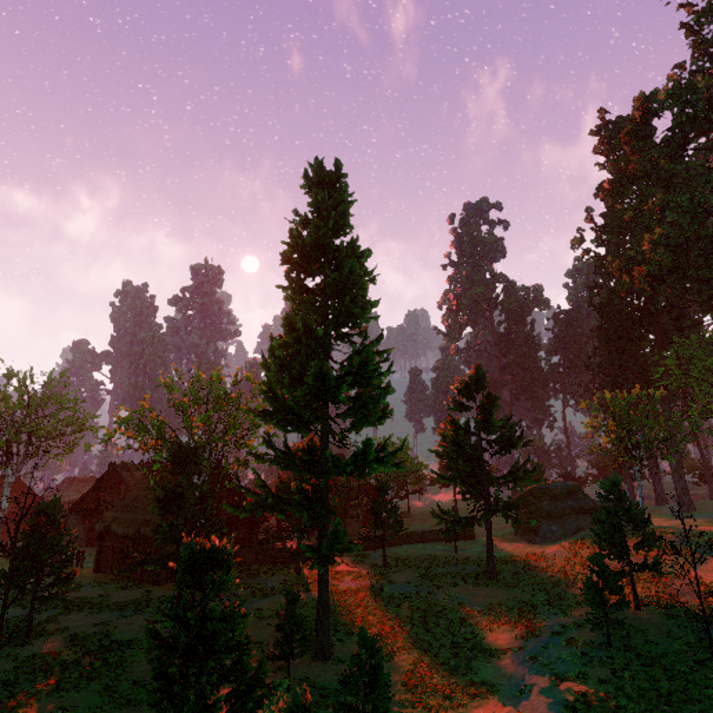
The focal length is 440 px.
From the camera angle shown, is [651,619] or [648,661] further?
[651,619]

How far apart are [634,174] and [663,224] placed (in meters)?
6.57

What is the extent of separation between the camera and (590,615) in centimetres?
2079

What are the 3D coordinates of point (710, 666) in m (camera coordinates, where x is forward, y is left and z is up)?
(14.48, -12.22, -10.67)

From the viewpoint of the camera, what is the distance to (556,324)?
70.5 metres

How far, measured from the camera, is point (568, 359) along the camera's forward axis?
231 feet

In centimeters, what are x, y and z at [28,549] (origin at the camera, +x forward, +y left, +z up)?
(2140, 1523, -901)

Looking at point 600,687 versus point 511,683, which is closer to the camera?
point 600,687

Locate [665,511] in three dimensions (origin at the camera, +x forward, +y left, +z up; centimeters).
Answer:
(4212, -3072, -1541)

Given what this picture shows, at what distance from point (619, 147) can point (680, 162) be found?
9660mm

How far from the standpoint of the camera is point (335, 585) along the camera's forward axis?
28.3 meters

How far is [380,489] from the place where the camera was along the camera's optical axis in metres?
33.3

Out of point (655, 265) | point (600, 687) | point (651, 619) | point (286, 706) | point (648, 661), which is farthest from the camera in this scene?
point (655, 265)

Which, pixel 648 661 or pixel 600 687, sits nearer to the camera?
pixel 600 687

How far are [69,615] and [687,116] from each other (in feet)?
186

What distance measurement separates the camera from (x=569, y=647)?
17841mm

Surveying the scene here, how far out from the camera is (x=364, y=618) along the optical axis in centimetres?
2389

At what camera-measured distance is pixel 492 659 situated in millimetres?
19399

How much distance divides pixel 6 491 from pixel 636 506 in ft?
162

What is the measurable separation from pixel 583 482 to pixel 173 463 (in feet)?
167

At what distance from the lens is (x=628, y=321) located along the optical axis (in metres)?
49.8

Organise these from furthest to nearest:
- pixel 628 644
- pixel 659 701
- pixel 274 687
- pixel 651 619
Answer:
pixel 651 619
pixel 628 644
pixel 659 701
pixel 274 687

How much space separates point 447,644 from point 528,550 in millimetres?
16624
